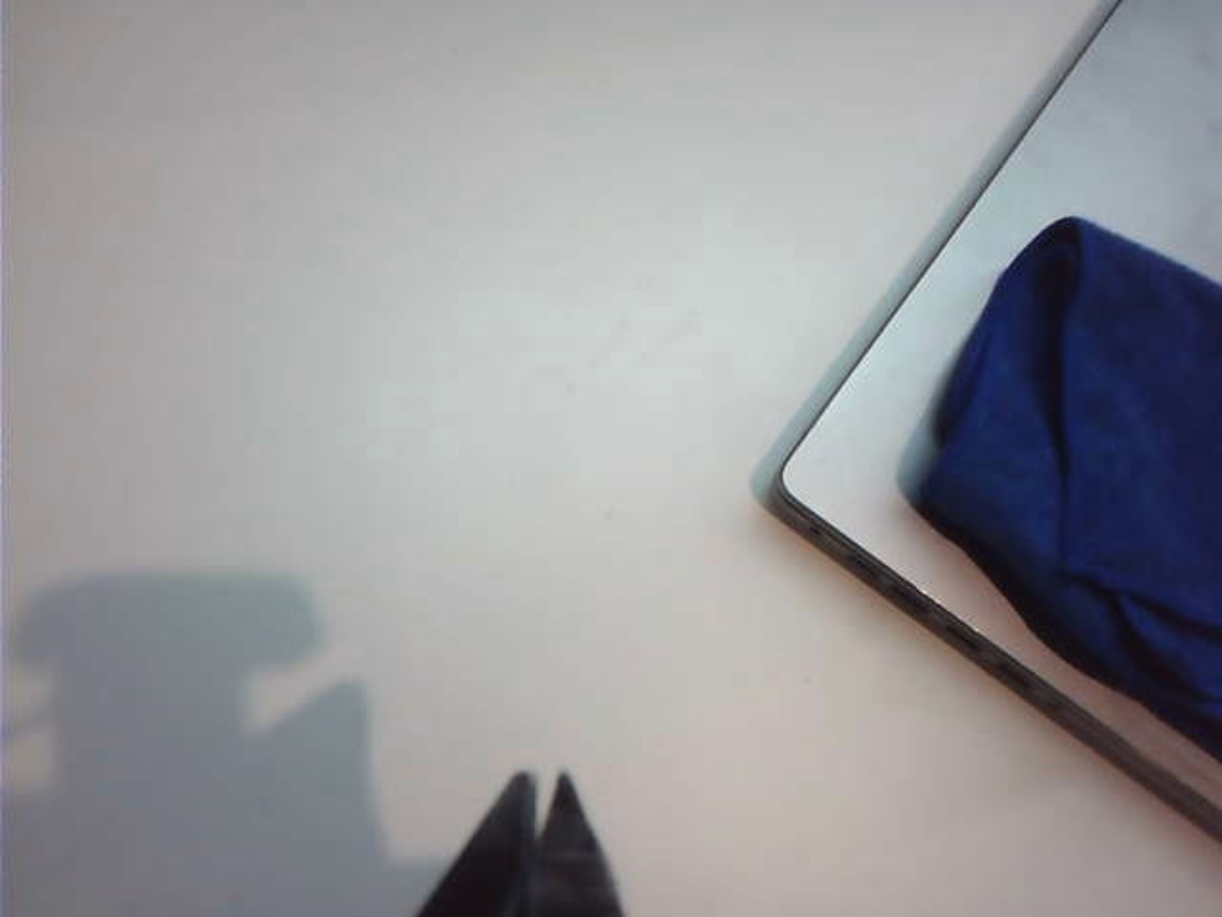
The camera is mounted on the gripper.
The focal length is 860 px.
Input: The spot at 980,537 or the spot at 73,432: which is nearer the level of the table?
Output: the spot at 73,432
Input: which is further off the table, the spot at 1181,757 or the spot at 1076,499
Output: the spot at 1076,499
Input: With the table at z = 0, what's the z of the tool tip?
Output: about 198 mm
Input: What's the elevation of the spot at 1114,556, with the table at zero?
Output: about 48 mm
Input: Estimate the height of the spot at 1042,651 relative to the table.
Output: about 19 mm
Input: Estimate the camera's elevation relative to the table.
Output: about 301 mm
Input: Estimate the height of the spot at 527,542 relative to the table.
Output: about 0 mm
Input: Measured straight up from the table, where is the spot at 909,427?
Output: about 20 mm
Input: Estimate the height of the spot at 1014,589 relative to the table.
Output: about 24 mm
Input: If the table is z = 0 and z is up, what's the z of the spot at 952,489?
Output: about 39 mm
